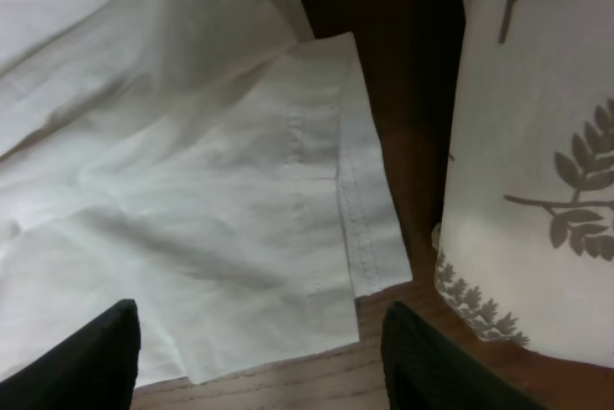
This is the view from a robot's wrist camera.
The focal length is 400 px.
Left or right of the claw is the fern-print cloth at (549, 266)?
right

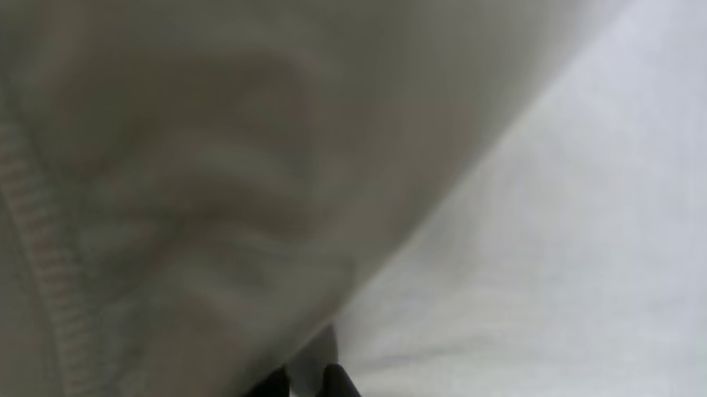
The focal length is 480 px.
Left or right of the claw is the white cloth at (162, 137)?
left

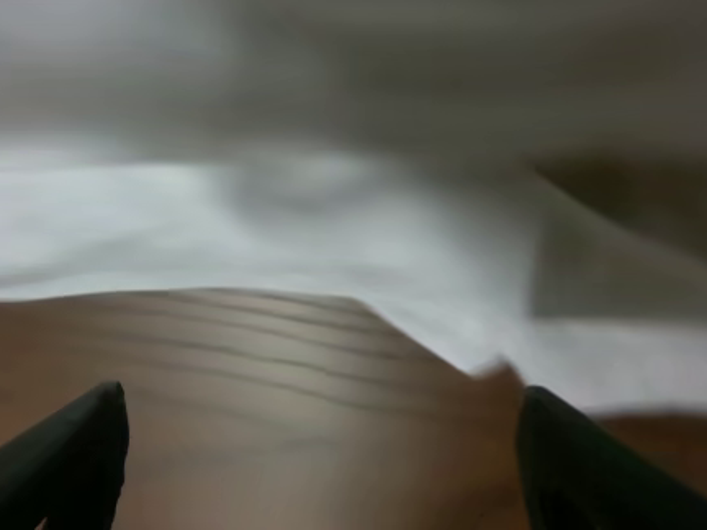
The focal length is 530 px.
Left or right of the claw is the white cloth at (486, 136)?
right

